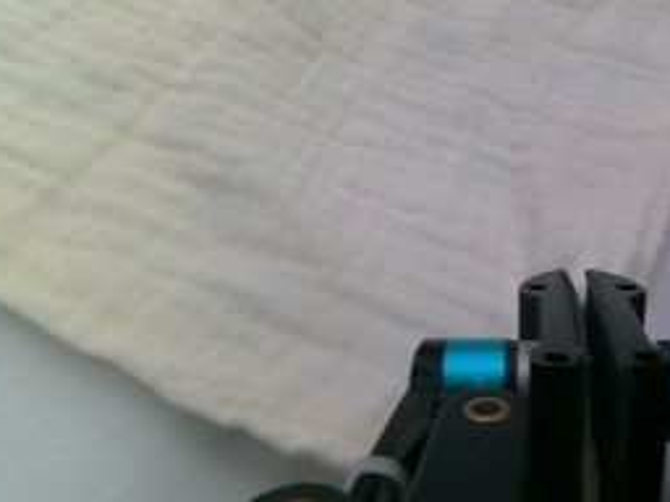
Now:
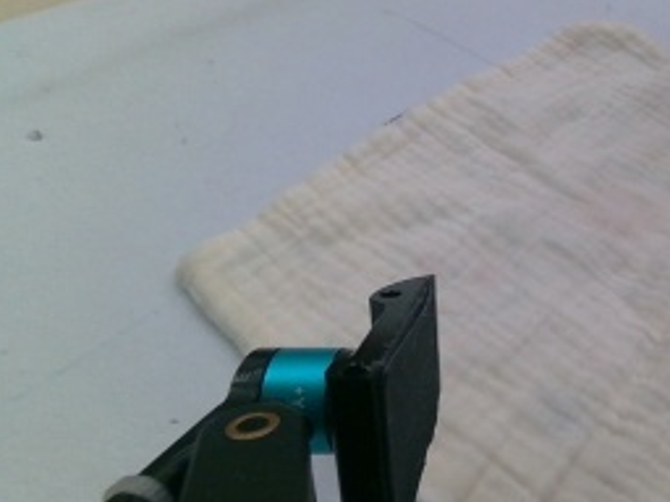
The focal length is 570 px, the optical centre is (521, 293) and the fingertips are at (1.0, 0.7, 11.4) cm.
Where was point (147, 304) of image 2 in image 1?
out of view
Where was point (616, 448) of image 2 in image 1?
[182, 104]
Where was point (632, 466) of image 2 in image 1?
[199, 117]
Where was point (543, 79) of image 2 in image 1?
out of view
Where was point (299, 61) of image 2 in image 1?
out of view
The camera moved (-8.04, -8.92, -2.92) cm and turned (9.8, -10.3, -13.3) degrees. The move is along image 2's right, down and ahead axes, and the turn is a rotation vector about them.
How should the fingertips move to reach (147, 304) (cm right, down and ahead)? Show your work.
Match in image 1: out of view, so can't triangulate
Estimated depth ≈ 20.2 cm
Right of the camera = (x - centre x) · depth / focal length = (147 - 521) · 20.2 / 570 = -13.3 cm
Down from the camera = (y - centre y) · depth / focal length = (304 - 293) · 20.2 / 570 = 0.4 cm
From the fingertips = (right, down, depth) - fingertips = (-13.3, 0.4, 20.2) - (1.0, 0.7, 11.4) = (-14.3, -0.3, 8.8) cm
If I closed now, would that point be between the fingertips? no
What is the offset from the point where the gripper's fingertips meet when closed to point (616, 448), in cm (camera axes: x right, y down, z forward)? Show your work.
Match in image 1: (182, 104)
Lens distortion: small
With the camera's turn undone = (182, 104) rotated by (-9.8, 10.3, 13.3) degrees = (354, 164)
Parallax in y = 164 - 448 = -284 px
Pixels from centre = 164 - 293 = -129 px
Depth = (focal length · move down - pixels from centre · move ahead) / parallax = (570 · (-8.92) - (-129) · (-2.92)) / (-284) = (-5084.4 - 376.68) / (-284) = -5461.08 / (-284) = 19.2 cm
Right of the camera = (x - centre x) · depth / focal length = (616 - 521) · 19.2 / 570 = 3.2 cm
Down from the camera = (y - centre y) · depth / focal length = (448 - 293) · 19.2 / 570 = 5.2 cm
From the fingertips = (right, down, depth) - fingertips = (3.2, 5.2, 19.2) - (1.0, 0.7, 11.4) = (2.2, 4.5, 7.8) cm
If I closed now, would that point be between the fingertips? no
